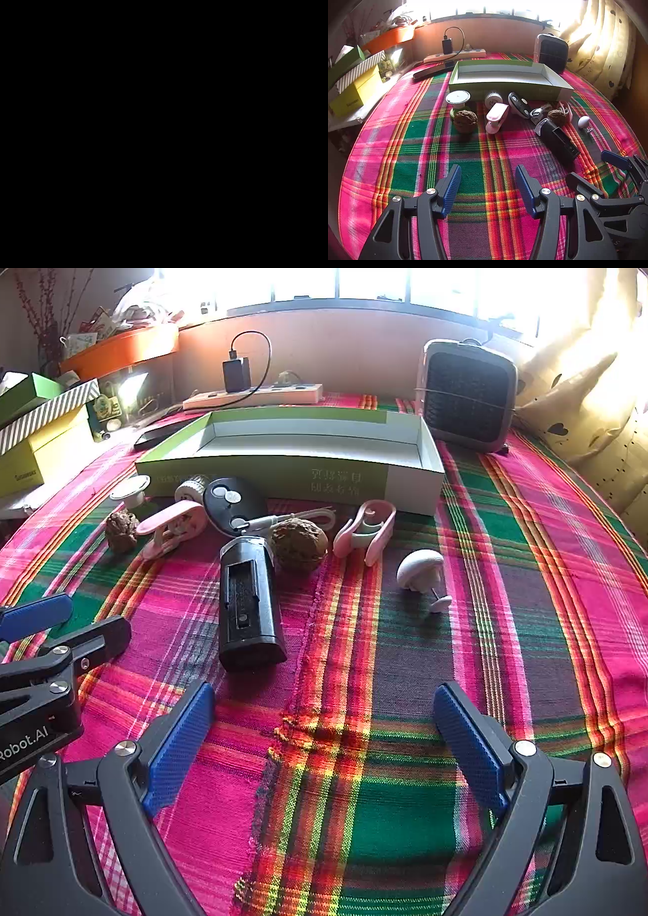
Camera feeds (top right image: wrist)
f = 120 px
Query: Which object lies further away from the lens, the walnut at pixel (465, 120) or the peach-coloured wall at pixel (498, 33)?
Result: peach-coloured wall
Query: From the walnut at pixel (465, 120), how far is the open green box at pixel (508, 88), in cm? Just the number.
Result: 9.4
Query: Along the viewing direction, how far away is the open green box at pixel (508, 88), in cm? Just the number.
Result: 18.7
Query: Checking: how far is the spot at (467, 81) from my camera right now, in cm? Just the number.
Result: 25.4
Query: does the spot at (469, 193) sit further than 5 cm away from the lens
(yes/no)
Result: yes
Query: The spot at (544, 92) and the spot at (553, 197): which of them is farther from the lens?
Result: spot at (544, 92)
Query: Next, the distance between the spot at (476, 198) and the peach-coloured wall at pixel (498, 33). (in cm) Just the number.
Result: 66.6
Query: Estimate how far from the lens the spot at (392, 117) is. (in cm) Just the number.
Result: 18.3
